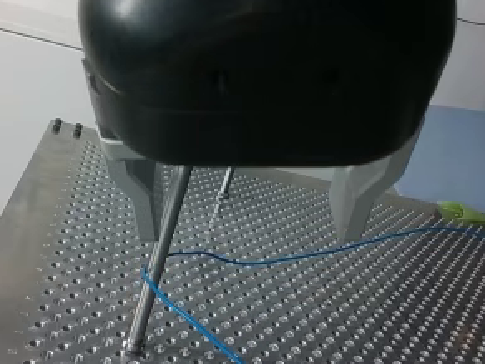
Please tell me the depth of the thin metal post near 155,263 as seen from the camera.
(A) 13.5 inches (B) 8.8 inches (C) 3.7 inches (D) 5.7 inches
(A) 13.5 inches
Is it the case that the spot at 266,265 is closer to the camera than the spot at 447,85?
(A) No (B) Yes
(B) Yes
So how far away from us is the perforated table near 435,320 in this picture?
(A) 31.1 inches (B) 44.3 inches (C) 21.9 inches
(C) 21.9 inches
